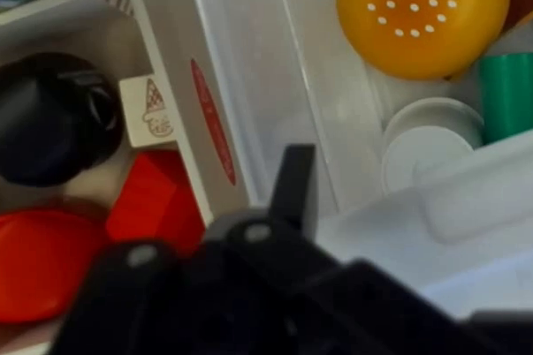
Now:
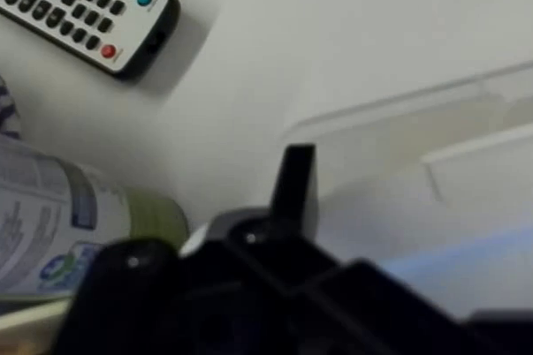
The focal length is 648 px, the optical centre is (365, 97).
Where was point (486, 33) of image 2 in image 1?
out of view
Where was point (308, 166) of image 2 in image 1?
on the gripper
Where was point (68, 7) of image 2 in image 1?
out of view
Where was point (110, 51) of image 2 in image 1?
out of view
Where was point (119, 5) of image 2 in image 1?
out of view
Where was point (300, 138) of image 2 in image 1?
out of view
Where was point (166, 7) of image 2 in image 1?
out of view
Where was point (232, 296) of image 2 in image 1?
on the gripper
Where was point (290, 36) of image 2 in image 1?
out of view
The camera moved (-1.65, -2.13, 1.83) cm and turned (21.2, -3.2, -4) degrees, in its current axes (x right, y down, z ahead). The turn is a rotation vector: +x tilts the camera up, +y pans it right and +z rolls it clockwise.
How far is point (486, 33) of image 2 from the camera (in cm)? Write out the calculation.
Match in image 1: out of view, so can't triangulate
Depth by eye ~ 30.7 cm
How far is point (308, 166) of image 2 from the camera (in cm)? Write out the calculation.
Match in image 1: it moves with the camera, so can't triangulate
Depth by eye ~ 14.3 cm
